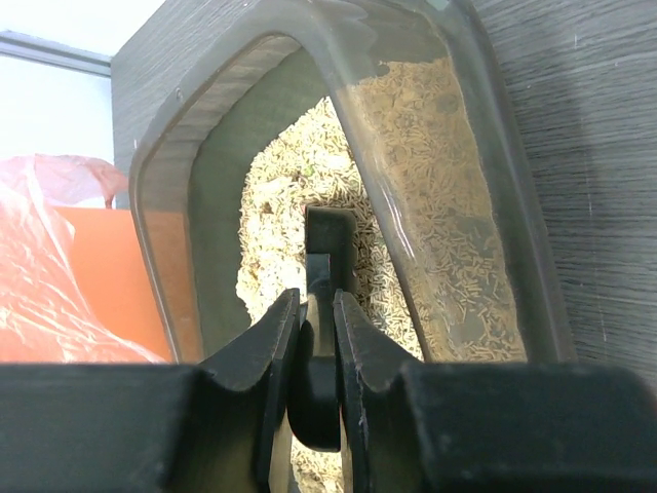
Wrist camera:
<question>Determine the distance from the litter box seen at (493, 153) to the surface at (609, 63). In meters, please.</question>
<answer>~0.080 meters</answer>
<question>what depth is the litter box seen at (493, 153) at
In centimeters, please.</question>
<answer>~13.8 centimeters</answer>
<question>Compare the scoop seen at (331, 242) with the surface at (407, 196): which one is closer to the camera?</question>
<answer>the surface at (407, 196)</answer>
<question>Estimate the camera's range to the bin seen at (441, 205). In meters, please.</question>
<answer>~0.129 meters</answer>
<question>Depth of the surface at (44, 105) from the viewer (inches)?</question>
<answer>~26.0 inches</answer>
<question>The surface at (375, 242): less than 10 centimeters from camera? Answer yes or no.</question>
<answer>no</answer>
